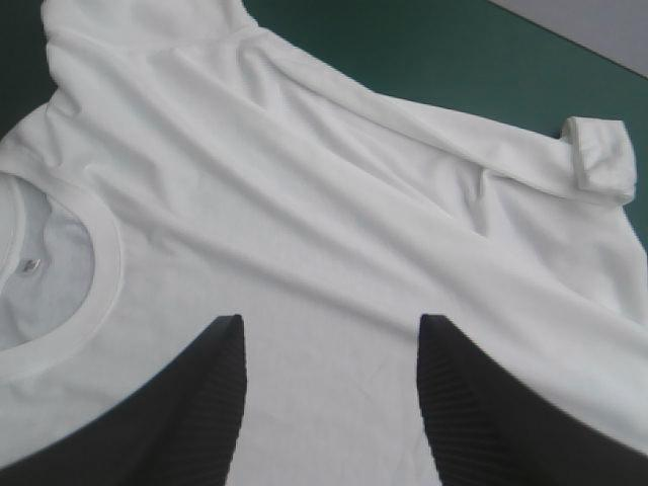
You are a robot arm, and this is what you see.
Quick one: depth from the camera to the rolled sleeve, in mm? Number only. 429
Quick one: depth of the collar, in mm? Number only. 391
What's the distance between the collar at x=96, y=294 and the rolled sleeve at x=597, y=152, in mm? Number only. 427
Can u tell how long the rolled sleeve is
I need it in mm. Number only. 73
